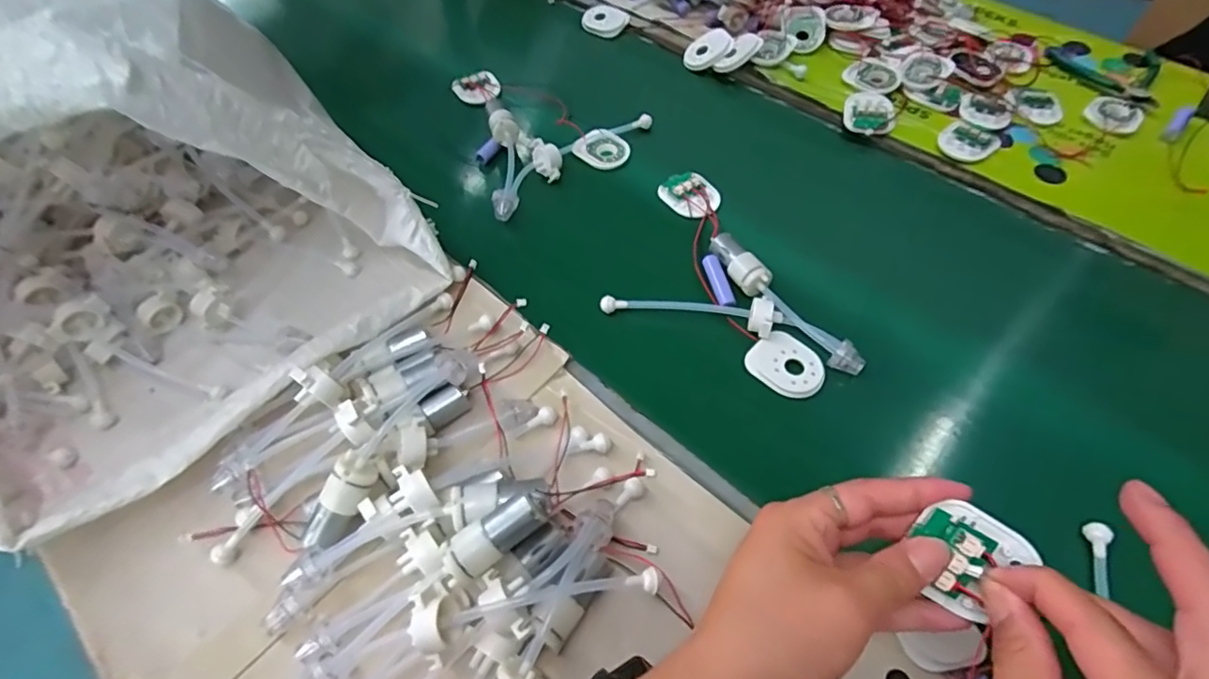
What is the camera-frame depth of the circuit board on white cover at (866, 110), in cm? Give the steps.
Edges: (842, 113), (896, 113)
Actual size across the view ~ 5.7 cm
Size in pixels = 896 - 842 = 54 px
Focal length ~ 590 px
Distance from the camera = focal length * actual size / size in pixels = 590 * 5.7 / 54 = 62.3 cm
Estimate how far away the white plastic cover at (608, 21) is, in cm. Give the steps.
Edges: (583, 12), (625, 28)
Actual size across the view ~ 5.7 cm
Size in pixels = sqrt((625 - 583)**2 + (28 - 12)**2) = 45 px
Distance from the camera = focal length * actual size / size in pixels = 590 * 5.7 / 45 = 74.7 cm
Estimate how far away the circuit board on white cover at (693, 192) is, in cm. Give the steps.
Edges: (671, 176), (712, 212)
Actual size across the view ~ 5.3 cm
Size in pixels = sqrt((712 - 671)**2 + (212 - 176)**2) = 55 px
Distance from the camera = focal length * actual size / size in pixels = 590 * 5.3 / 55 = 56.9 cm
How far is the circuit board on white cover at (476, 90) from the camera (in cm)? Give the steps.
Edges: (456, 96), (499, 81)
Actual size across the view ~ 5.2 cm
Size in pixels = sqrt((499 - 456)**2 + (96 - 81)**2) = 46 px
Distance from the camera = focal length * actual size / size in pixels = 590 * 5.2 / 46 = 66.7 cm
